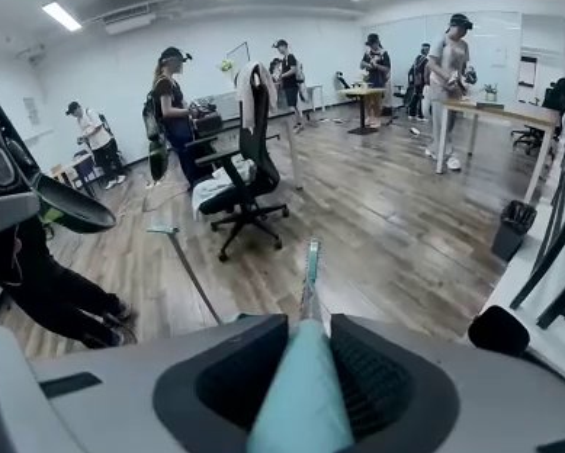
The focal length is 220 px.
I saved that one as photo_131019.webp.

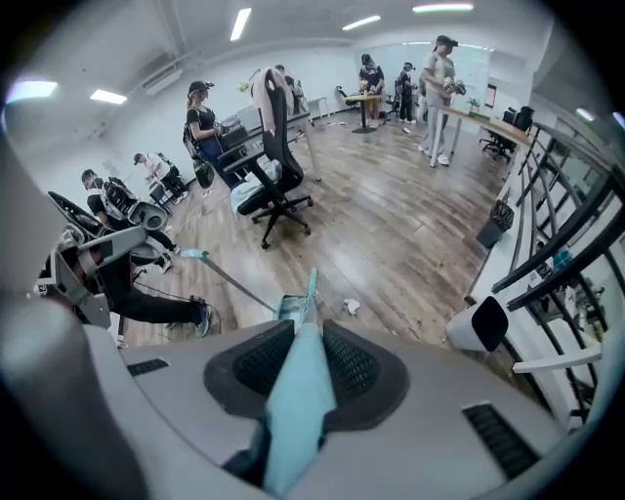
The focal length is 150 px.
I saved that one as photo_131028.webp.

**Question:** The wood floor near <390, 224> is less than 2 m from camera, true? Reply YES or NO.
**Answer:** YES

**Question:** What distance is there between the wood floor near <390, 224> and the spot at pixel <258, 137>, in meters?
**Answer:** around 1.35 m

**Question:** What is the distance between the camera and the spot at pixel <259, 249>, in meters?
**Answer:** around 1.29 m

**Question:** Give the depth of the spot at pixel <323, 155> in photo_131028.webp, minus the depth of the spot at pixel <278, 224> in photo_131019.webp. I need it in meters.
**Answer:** 0.39 m

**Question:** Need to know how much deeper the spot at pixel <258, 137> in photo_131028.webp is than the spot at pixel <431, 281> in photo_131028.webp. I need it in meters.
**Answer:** around 0.28 m

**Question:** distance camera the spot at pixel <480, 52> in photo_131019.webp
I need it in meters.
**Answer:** around 2.48 m

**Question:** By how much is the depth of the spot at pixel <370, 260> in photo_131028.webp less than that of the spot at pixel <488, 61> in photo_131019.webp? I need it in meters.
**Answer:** 1.46 m

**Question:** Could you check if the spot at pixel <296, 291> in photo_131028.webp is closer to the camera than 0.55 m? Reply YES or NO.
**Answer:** NO

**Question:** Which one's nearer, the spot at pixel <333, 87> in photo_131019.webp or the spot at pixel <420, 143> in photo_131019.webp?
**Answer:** the spot at pixel <420, 143> in photo_131019.webp

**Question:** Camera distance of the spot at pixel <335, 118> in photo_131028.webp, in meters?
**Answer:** around 3.78 m

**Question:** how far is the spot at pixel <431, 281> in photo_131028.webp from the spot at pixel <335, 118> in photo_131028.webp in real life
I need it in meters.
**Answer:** around 5.30 m

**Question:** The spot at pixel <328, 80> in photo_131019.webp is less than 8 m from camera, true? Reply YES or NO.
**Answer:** YES

